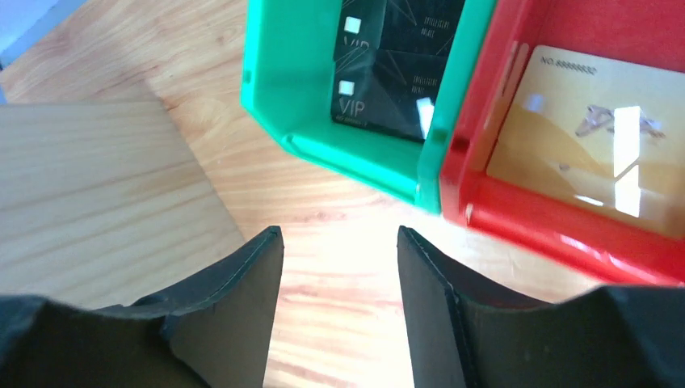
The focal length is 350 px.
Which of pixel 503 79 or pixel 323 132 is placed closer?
pixel 503 79

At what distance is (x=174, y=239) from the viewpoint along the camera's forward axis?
0.305 m

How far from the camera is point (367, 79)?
0.230m

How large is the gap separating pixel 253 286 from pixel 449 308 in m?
0.055

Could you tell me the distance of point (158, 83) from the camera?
36.0 centimetres

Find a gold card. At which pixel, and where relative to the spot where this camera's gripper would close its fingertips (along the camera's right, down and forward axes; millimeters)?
(598, 121), offset (136, -53, 22)

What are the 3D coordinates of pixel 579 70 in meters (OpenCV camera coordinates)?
(0.119, -0.060, 0.170)

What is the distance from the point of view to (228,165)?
33.8 centimetres

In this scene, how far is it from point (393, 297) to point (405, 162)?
124 mm

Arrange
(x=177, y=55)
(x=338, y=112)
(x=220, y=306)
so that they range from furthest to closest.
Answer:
(x=177, y=55) → (x=338, y=112) → (x=220, y=306)

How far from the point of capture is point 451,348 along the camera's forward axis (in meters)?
0.074

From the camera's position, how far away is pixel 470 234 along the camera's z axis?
231 millimetres

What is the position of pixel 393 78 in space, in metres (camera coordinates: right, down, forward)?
(0.035, -0.073, 0.221)

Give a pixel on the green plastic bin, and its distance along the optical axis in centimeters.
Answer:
[283, 81], 20.7 centimeters

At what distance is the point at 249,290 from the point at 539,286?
0.196 meters

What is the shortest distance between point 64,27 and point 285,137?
1.326ft

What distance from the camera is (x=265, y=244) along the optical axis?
0.382 ft

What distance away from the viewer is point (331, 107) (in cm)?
25.1

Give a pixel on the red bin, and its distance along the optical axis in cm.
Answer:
(565, 234), 16.2 cm

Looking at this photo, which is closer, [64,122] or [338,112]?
[338,112]
